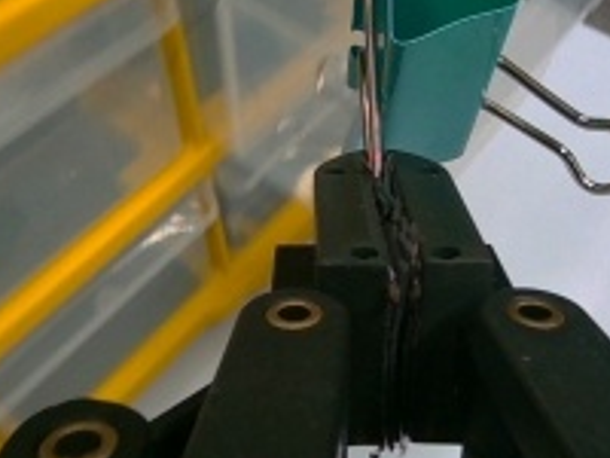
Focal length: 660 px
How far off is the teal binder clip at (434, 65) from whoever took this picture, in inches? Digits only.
5.2
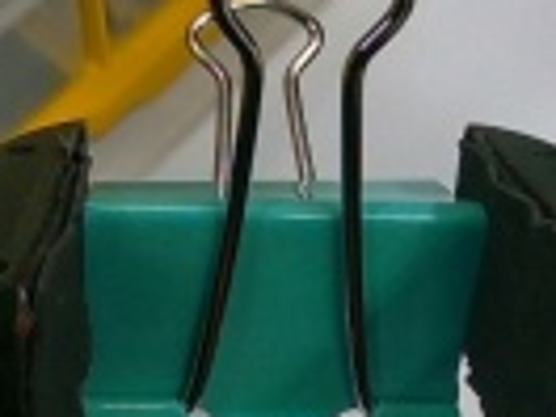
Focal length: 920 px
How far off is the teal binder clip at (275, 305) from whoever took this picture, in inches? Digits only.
3.8
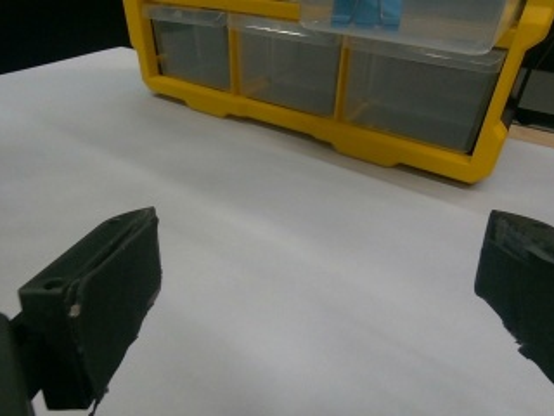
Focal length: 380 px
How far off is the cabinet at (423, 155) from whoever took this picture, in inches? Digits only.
12.1
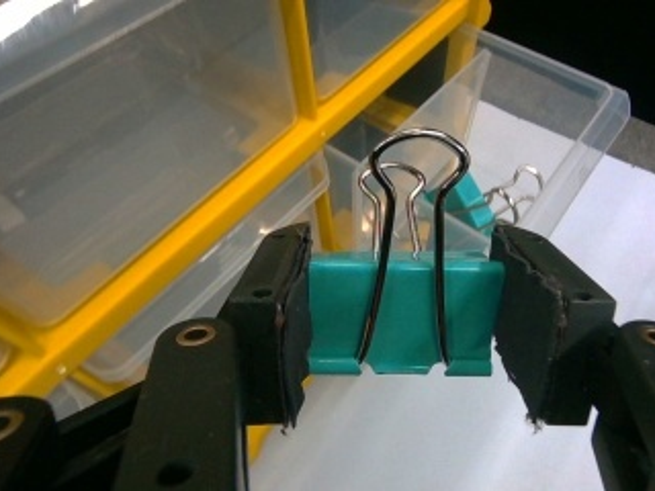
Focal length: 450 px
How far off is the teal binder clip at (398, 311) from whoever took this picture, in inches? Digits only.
3.8
